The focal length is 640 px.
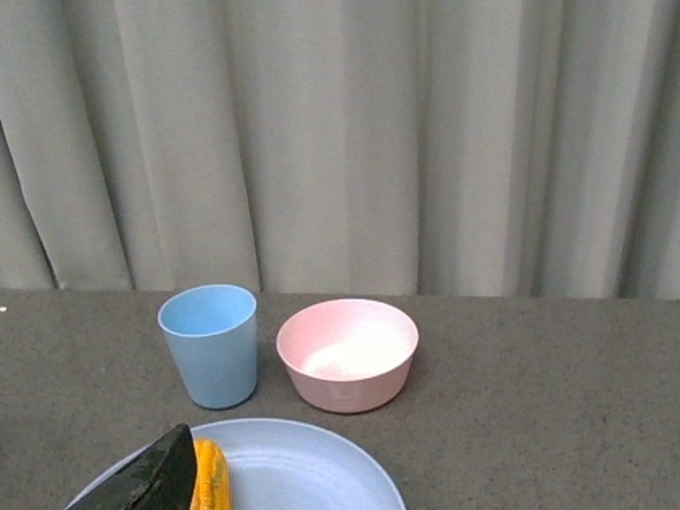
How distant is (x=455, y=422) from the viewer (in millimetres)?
503

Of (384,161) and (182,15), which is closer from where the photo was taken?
(182,15)

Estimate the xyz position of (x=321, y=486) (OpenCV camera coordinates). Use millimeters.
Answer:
(-13, 162, 441)

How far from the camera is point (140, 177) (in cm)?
67.3

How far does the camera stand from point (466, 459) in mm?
466

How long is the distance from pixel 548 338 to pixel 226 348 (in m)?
0.305

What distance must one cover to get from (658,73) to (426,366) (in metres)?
0.342

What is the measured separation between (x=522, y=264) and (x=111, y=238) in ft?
1.457

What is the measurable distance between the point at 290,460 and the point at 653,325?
1.270ft

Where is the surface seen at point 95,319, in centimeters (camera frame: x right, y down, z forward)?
(-25.0, 6.7, 68.0)

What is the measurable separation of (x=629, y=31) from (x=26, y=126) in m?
0.552

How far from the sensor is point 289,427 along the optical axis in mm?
470

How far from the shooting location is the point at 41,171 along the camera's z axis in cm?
64.9

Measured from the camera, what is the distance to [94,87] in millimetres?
644

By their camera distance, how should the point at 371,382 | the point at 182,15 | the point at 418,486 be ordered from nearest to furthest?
the point at 418,486 < the point at 371,382 < the point at 182,15

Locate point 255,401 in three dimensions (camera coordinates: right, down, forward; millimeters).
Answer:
(-71, 124, 544)

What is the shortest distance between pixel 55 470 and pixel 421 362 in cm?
30.8

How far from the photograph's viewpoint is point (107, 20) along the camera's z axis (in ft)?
1.994

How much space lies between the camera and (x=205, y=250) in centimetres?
68.9

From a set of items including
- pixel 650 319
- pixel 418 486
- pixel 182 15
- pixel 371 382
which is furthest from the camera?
pixel 650 319

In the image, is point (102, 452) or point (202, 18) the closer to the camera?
point (102, 452)

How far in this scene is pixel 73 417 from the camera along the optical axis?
0.542 m

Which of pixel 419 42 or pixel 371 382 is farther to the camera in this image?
pixel 419 42
